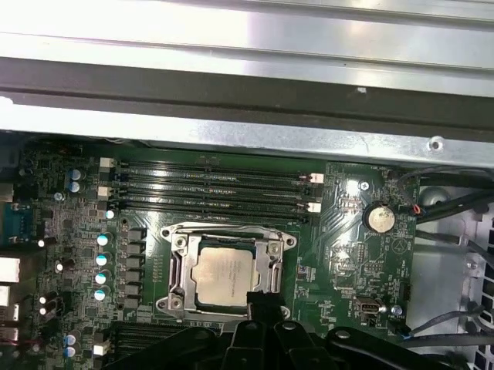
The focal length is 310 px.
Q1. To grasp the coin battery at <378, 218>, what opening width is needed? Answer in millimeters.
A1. 24 mm

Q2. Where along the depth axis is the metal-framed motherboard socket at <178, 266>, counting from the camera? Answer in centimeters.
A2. 23 cm

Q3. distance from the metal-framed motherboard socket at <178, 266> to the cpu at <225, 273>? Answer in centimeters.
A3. 4 cm

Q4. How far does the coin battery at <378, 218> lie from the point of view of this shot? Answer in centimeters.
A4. 23 cm

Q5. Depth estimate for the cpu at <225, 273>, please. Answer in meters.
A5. 0.23 m

